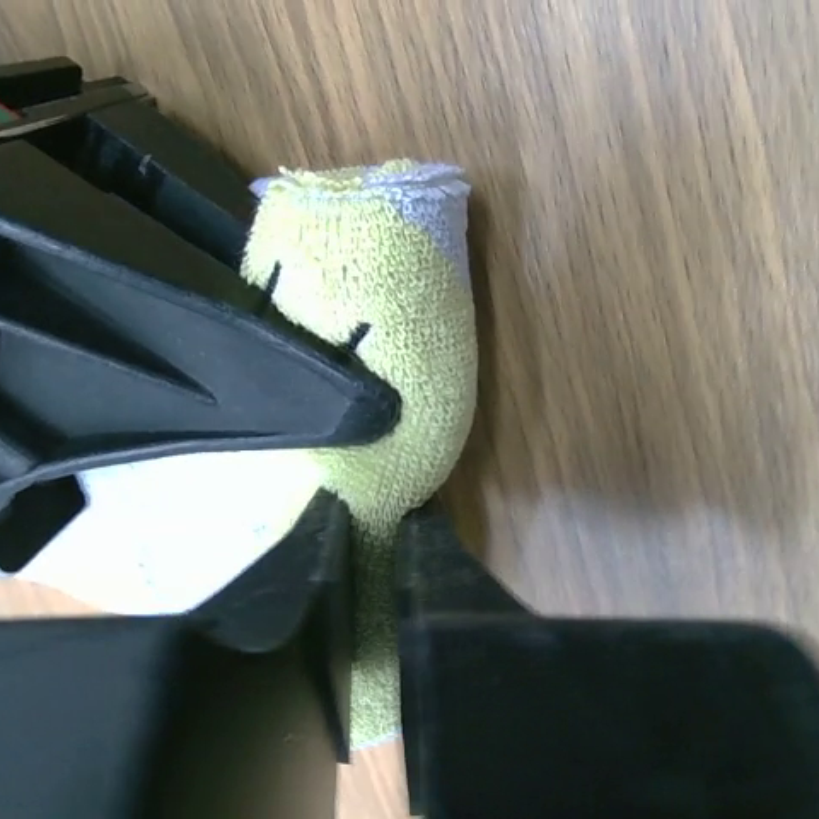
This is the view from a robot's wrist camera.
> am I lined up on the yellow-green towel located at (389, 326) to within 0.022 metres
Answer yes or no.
no
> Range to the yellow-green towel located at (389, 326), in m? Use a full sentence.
In camera coordinates, the yellow-green towel located at (389, 326) has a depth of 0.111 metres.
